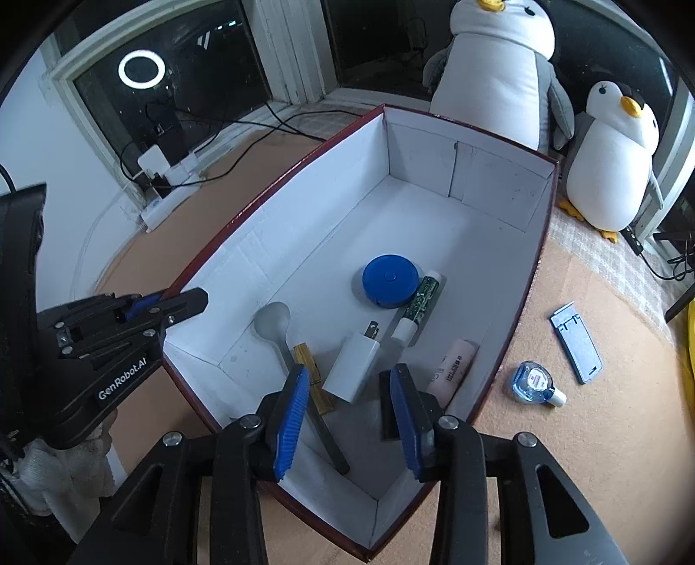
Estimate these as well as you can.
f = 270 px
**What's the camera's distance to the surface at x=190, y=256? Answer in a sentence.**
The distance between the lens and the surface at x=190, y=256 is 306 mm.

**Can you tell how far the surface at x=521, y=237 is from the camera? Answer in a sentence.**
The z-distance from the camera to the surface at x=521, y=237 is 247 mm.

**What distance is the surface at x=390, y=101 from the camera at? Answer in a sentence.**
In this image, the depth of the surface at x=390, y=101 is roughly 416 mm.

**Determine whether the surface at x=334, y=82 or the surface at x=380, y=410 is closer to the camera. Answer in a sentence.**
For the surface at x=334, y=82 versus the surface at x=380, y=410, closer to the camera is the surface at x=380, y=410.

